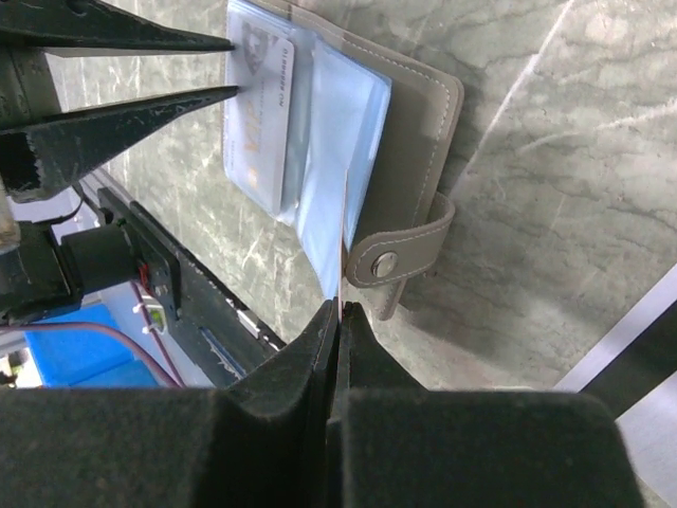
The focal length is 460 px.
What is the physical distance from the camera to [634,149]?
115 mm

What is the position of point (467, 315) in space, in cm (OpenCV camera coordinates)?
(5.0, 2.4, 17.7)

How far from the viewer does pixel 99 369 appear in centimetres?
64.2

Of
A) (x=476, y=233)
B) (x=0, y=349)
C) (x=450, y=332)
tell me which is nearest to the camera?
(x=476, y=233)

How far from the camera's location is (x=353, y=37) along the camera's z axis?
0.17m

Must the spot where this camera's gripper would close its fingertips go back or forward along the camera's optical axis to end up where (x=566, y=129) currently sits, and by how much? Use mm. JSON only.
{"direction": "back", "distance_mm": 22}

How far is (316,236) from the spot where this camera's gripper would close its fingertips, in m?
0.06

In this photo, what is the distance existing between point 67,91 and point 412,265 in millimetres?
564

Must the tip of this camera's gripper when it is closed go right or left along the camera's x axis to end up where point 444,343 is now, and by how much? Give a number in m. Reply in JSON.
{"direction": "right", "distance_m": 0.043}

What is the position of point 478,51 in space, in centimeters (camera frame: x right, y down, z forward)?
(4.4, -6.3, 14.1)

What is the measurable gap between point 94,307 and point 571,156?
736 millimetres

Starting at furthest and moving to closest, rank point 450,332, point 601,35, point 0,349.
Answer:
point 0,349, point 450,332, point 601,35

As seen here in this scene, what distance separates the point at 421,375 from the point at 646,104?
5.54 inches

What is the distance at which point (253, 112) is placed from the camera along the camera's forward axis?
22.6 centimetres

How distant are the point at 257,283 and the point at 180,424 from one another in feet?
0.93

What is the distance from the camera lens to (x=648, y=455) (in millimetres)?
136

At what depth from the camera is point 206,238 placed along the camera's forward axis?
358 mm

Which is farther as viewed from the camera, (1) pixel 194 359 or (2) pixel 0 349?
(2) pixel 0 349

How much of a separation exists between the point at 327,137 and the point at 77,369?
1.988ft

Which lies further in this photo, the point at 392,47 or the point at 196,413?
the point at 392,47

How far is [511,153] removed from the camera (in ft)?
0.47

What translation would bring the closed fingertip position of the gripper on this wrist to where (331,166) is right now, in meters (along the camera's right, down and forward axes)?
(-0.004, -0.053, 0.033)

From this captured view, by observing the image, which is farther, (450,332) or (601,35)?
(450,332)

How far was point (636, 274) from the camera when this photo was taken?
0.407 feet

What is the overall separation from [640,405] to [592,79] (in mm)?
97

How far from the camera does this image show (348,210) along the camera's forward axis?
0.566 ft

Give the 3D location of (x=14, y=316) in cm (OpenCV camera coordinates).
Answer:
(-27.6, 5.4, 40.1)
